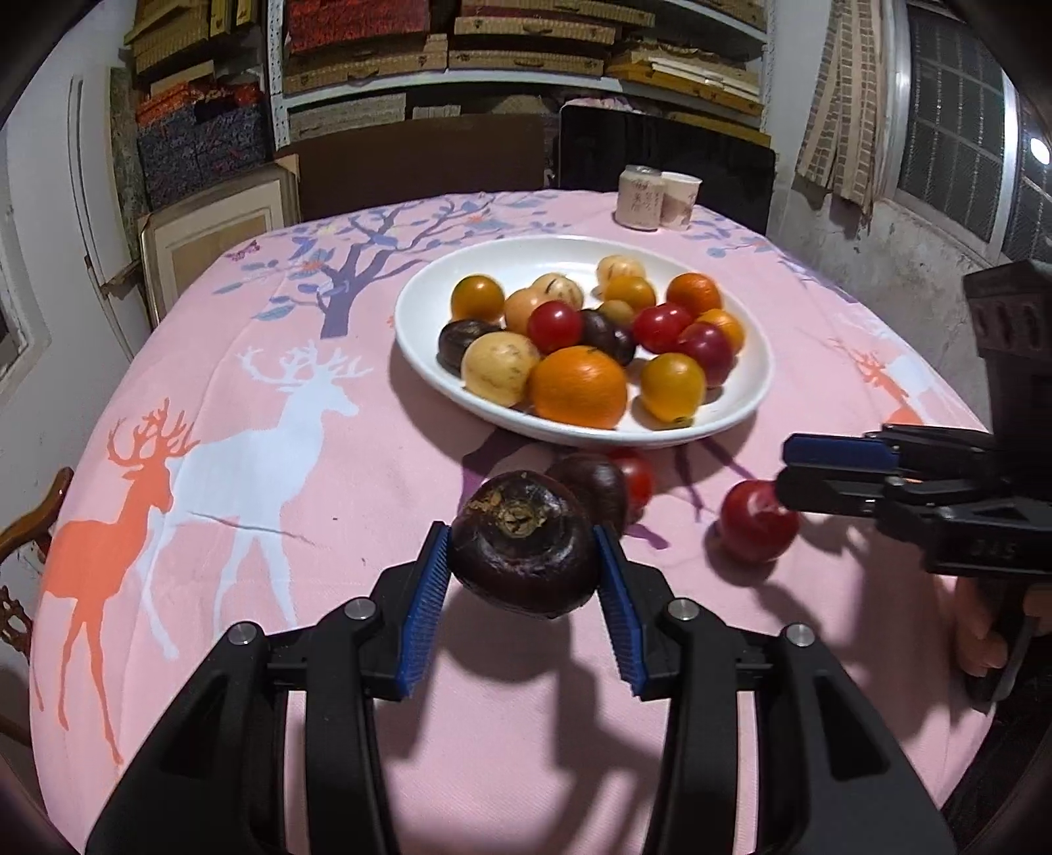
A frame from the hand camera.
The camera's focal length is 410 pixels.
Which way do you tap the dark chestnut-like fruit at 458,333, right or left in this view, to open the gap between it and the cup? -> Left.
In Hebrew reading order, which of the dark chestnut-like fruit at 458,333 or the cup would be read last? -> The dark chestnut-like fruit.
